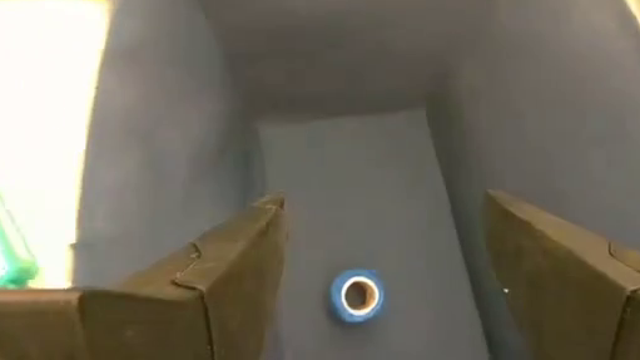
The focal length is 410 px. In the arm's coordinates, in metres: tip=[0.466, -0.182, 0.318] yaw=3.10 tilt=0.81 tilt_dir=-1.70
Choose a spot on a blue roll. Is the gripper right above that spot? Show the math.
Blue roll: pixel (358, 280)
Spot straight below the gripper: (325, 296)
Gap right in the picture ≈ 0.028 m
Gap up in the picture ≈ 0.010 m
Picture right, in the arm's axes = (cos(yaw), sin(yaw)) = (cos(3.10), sin(3.10)) = (-0.999, 0.042)
Picture up, in the arm's axes = (-sin(yaw), cos(yaw)) = (-0.042, -0.999)
Move = gap right · picture right + gap up · picture up = 0.028 · (-0.999, 0.042) + 0.010 · (-0.042, -0.999) = (-0.028, -0.009) m
Target = tip + move = (0.466, -0.182) + (-0.028, -0.009) = (0.438, -0.191) m
Length of the move = √((-0.028)² + (-0.009)²) = 0.029 m
Lined up (within 0.02 m)? 0.029 ≥ 0.02, so no
